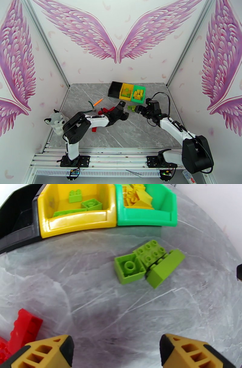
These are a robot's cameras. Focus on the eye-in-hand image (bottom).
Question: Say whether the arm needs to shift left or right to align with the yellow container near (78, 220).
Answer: left

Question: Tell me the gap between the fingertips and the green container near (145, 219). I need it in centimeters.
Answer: 18.4

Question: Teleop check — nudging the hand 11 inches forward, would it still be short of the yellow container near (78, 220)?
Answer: No.

